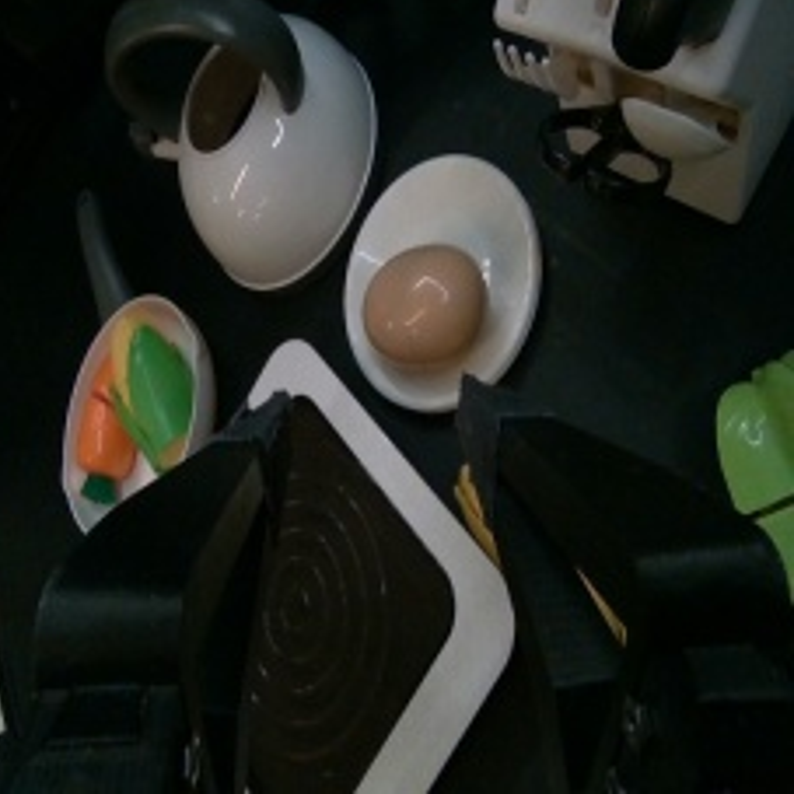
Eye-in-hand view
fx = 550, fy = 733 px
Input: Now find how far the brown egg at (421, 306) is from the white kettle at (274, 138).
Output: 102 millimetres.
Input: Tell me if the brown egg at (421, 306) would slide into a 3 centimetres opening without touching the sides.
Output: No.
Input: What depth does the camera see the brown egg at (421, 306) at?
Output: 239 millimetres.
